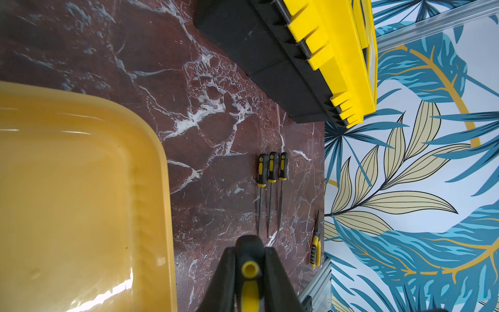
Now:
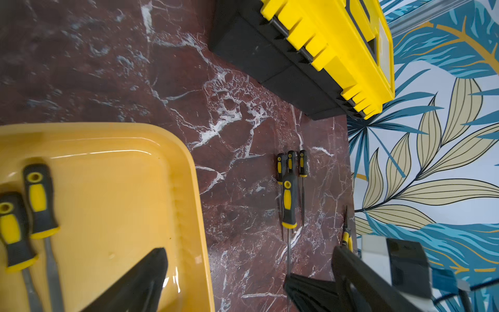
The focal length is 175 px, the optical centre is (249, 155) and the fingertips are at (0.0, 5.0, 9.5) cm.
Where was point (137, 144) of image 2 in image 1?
[90, 125]
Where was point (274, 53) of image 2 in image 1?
[269, 43]
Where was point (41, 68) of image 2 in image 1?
out of view
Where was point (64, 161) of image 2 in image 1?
out of view
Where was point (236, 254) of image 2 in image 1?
[207, 263]
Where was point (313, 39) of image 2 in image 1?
[315, 33]
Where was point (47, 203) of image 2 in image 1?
out of view
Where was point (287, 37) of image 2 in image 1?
[289, 24]
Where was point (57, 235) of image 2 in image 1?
out of view
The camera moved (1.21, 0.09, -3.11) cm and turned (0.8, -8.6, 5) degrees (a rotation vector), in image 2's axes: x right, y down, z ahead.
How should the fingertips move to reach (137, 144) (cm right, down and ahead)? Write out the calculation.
Match in image 1: (90, 125)
Lens distortion: small
With the camera's turn undone = (90, 125) rotated by (-0.8, 8.6, -5) degrees = (131, 142)
Parallax in x = 131 - 137 = -6 px, too small to triangulate
Depth by eye ≈ 20.4 cm
Right of the camera = (x - centre x) * depth / focal length = (137 - 249) * 20.4 / 175 = -13.1 cm
Down from the camera = (y - centre y) * depth / focal length = (144 - 155) * 20.4 / 175 = -1.3 cm
Offset = (right, down, depth) - fingertips = (-13.1, -1.3, 20.4) - (0.0, 5.0, 9.5) = (-13.1, -6.3, 10.9) cm
Is that point where the fingertips would close? no
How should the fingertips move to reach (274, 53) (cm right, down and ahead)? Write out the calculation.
Match in image 1: (269, 43)
Lens distortion: small
With the camera's turn undone = (269, 43) rotated by (-0.8, 8.6, -5) degrees = (286, 41)
Parallax in x = 286 - 274 = 12 px
Pixels from centre = 286 - 249 = 37 px
Depth = (focal length * move right - pixels from centre * move ahead) / parallax = (175 * 1.21 - 37 * (-3.11)) / 12 = (211.75 - (-115.07)) / 12 = 326.82 / 12 = 27.2 cm
Right of the camera ≈ 3.9 cm
Down from the camera ≈ -14.8 cm
Offset = (right, down, depth) - fingertips = (3.9, -14.8, 27.2) - (0.0, 5.0, 9.5) = (3.9, -19.8, 17.7) cm
Is that point where the fingertips would close? no
